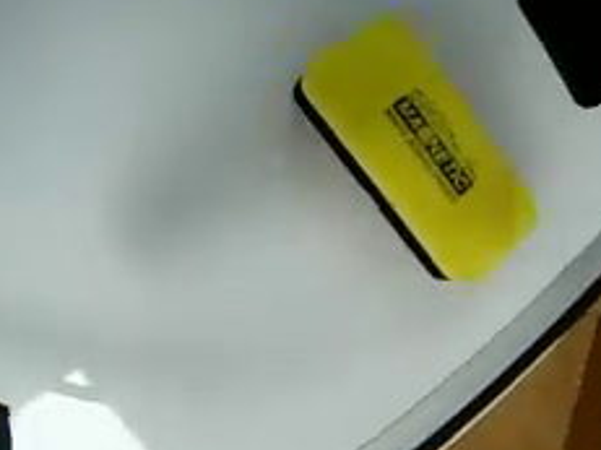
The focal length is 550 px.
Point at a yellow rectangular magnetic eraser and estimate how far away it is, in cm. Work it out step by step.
Location: (401, 128)
Endpoints: (338, 44), (503, 256)
Apparent size = √((503 - 338)² + (256 - 44)²) = 269 px
True size ≈ 10.8 cm
Distance = focal length × true size / apparent size = 550 × 10.8 / 269 = 22.1 cm
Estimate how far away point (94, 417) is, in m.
0.195
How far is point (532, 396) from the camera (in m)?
1.084
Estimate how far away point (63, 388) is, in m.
0.193
